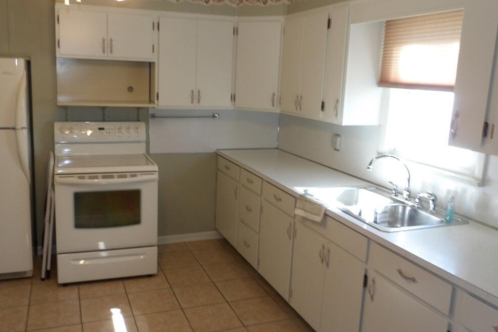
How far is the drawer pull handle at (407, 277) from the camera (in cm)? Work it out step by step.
Edge pixels: (396, 271), (417, 283)
Physical size ≈ 10.7 cm
Apparent size = √((417 − 396)² + (283 − 271)²) = 24 px
Focal length ≈ 430 px
Depth = focal length × physical size ÷ apparent size = 430 × 10.7 ÷ 24 = 191.7 cm
